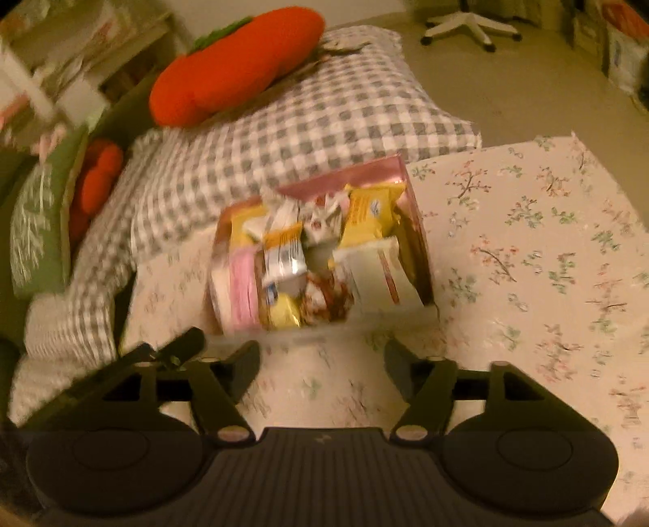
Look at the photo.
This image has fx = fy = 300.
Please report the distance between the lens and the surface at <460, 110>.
0.893 metres
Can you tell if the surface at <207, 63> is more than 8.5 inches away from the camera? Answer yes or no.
yes
